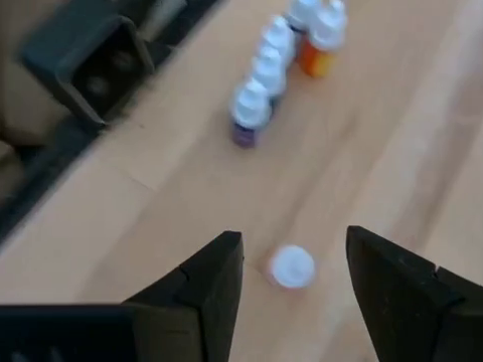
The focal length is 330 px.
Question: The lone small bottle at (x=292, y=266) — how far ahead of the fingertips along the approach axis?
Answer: About 20 mm.

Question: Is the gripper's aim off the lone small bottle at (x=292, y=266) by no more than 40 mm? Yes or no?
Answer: Yes.

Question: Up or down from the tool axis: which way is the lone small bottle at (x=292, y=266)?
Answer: Down.

